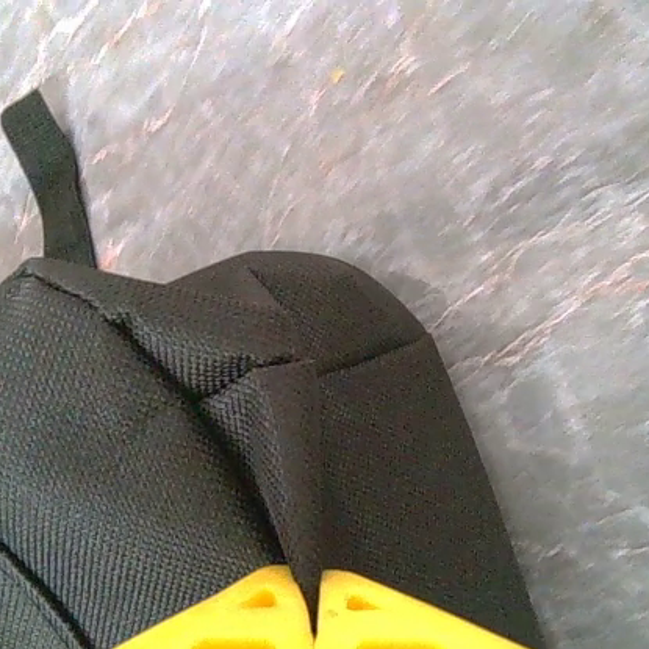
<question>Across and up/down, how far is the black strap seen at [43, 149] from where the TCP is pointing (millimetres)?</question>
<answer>left by 115, then up by 45</answer>
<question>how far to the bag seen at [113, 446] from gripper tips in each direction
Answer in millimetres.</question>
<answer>left by 33, then up by 19, then forward by 14</answer>
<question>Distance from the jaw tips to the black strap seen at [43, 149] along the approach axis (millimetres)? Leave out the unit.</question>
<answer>199</answer>
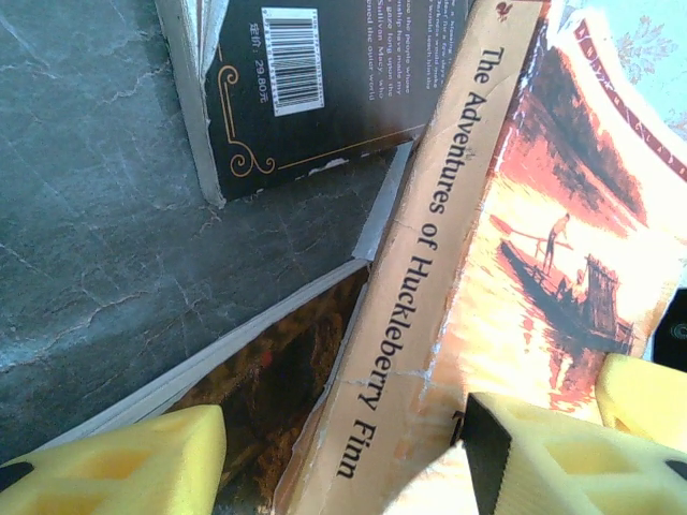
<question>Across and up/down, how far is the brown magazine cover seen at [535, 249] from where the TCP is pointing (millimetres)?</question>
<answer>right by 47, then up by 29</answer>
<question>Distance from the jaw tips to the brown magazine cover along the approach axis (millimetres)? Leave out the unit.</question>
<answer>26</answer>
